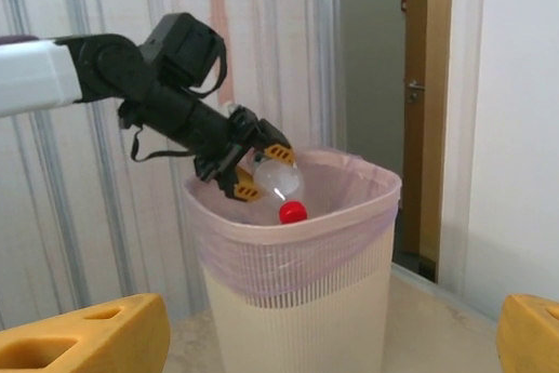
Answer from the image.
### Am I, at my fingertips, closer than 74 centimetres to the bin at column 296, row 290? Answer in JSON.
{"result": true}

